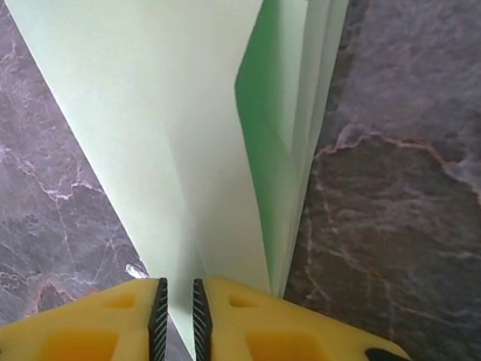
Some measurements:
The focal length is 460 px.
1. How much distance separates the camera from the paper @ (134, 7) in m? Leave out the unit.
0.086
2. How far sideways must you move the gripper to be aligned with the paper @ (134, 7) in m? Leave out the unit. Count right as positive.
-0.009
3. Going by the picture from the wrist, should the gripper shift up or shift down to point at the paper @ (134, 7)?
up
